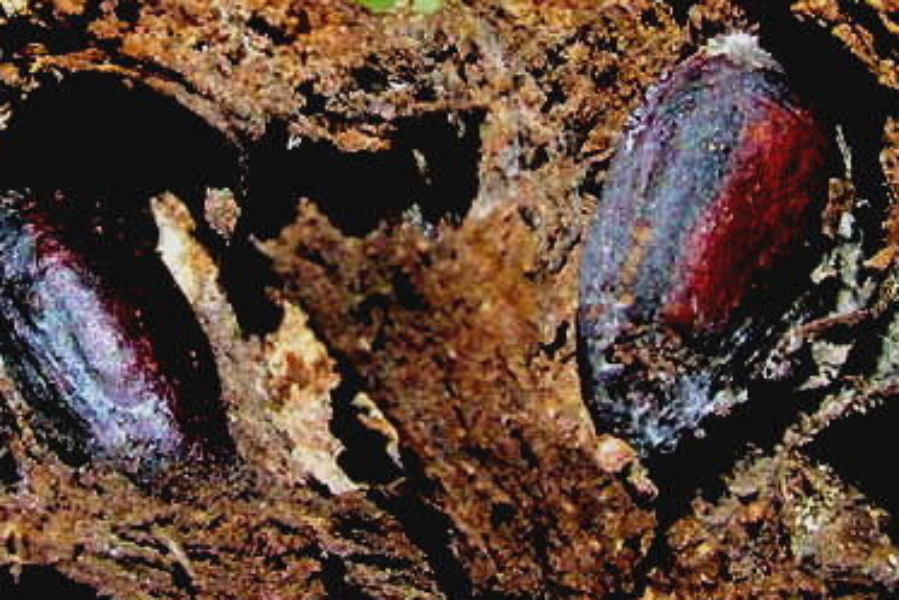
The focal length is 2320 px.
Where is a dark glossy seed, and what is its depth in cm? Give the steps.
Position in the image: (700, 242)
Edges: (632, 444), (758, 44)
Apparent size = sqrt((758 - 632)^2 + (444 - 44)^2) = 419 px
True size ≈ 1.2 cm
Depth = focal length * true size / apparent size = 2320 * 1.2 / 419 = 6.6 cm
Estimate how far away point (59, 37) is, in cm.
6.6
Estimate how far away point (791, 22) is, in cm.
6.6
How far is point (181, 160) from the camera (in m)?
0.069
